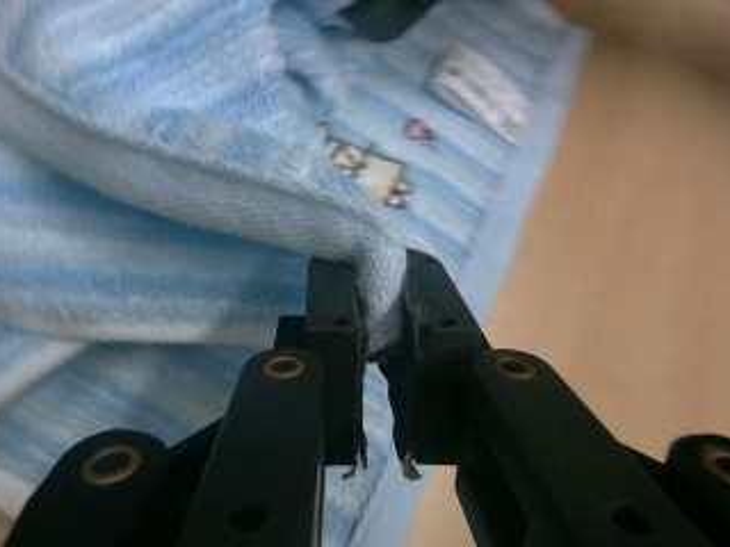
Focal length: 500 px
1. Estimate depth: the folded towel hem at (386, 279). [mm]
Its depth is about 98 mm.
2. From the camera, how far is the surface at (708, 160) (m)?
That's 0.250 m.
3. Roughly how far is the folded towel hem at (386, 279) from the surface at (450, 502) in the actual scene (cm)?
It's about 8.2 cm.
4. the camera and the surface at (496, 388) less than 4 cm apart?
No
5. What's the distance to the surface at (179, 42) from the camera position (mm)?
Depth: 154 mm.
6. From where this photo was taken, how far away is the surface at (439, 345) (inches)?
3.1 in, roughly.
